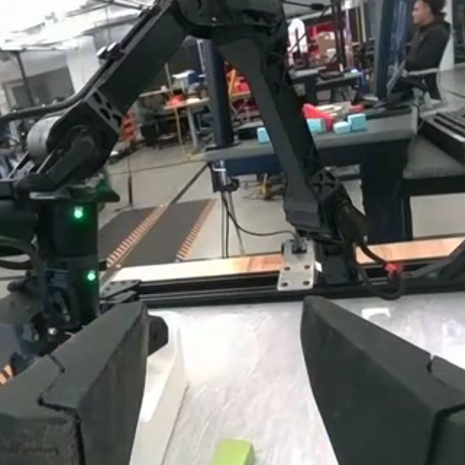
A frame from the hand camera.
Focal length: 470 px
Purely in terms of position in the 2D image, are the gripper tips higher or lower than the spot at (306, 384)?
higher

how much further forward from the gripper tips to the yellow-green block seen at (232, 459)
8.6in

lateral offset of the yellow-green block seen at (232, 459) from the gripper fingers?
right: 1.2in

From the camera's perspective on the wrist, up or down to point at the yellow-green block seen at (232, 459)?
down

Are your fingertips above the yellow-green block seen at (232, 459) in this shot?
yes

